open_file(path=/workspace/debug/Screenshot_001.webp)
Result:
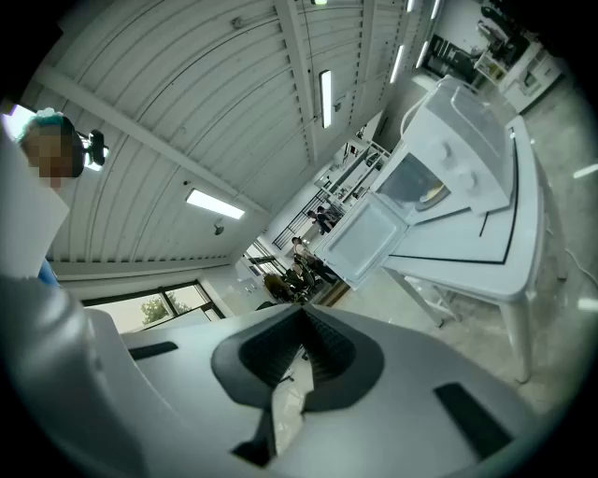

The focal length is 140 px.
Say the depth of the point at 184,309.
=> Approximately 2.10 m
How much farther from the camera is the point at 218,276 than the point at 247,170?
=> Approximately 0.75 m
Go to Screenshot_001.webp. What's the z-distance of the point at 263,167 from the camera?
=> Approximately 2.49 m
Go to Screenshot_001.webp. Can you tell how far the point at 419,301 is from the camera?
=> Approximately 0.66 m
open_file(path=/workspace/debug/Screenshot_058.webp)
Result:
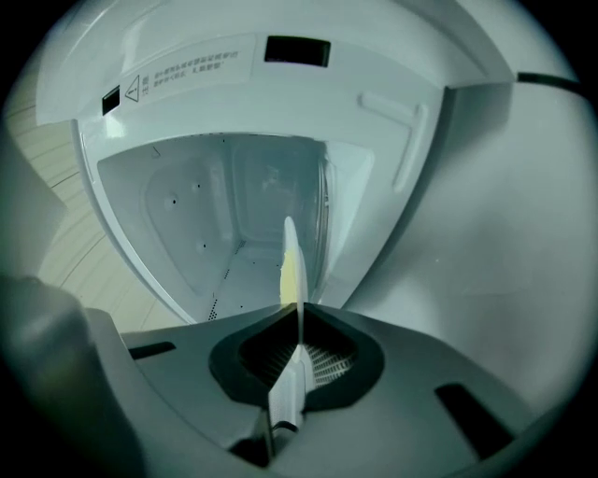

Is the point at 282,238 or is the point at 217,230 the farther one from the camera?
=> The point at 282,238
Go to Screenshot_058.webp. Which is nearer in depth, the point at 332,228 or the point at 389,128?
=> The point at 389,128
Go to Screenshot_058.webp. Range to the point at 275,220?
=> Approximately 0.37 m
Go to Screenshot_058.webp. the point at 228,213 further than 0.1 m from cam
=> Yes
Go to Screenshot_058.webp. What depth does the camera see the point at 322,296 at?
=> Approximately 0.12 m
